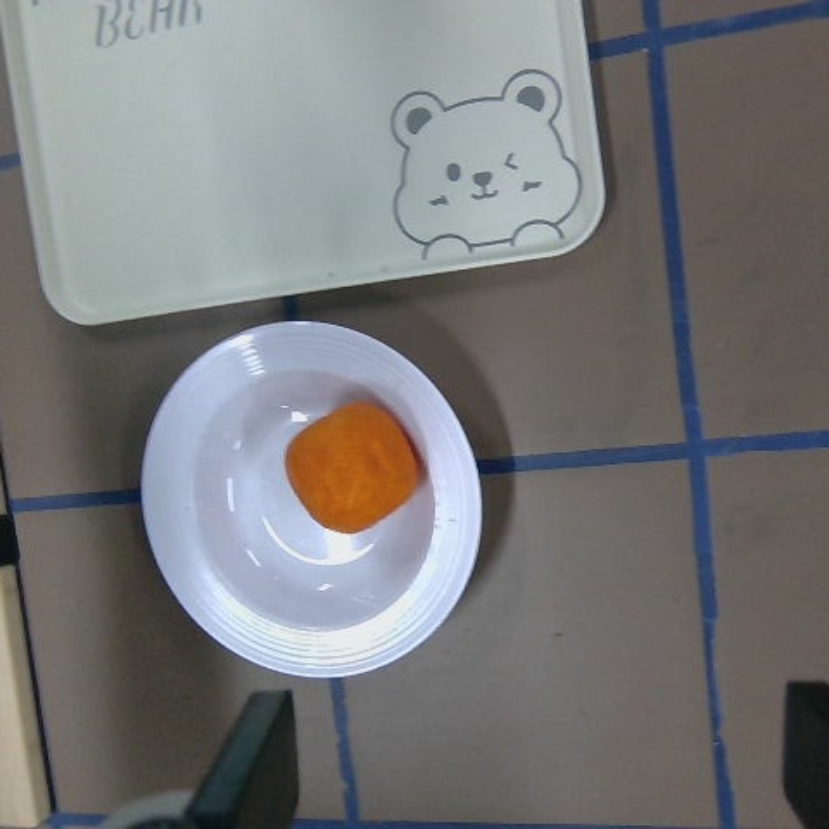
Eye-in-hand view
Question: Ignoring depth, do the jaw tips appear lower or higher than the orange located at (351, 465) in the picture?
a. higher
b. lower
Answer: b.

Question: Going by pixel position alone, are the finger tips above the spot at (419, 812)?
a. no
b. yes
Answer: b.

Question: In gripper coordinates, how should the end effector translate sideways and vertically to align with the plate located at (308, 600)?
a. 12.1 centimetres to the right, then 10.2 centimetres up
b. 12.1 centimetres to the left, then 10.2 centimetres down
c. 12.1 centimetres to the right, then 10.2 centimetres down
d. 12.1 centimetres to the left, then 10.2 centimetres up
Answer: b.

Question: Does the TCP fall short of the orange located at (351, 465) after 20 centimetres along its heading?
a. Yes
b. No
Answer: a.

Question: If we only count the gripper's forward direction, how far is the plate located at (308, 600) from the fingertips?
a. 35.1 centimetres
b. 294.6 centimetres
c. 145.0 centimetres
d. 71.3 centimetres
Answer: a.

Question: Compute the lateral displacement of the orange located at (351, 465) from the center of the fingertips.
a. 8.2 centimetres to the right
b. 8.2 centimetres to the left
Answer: b.

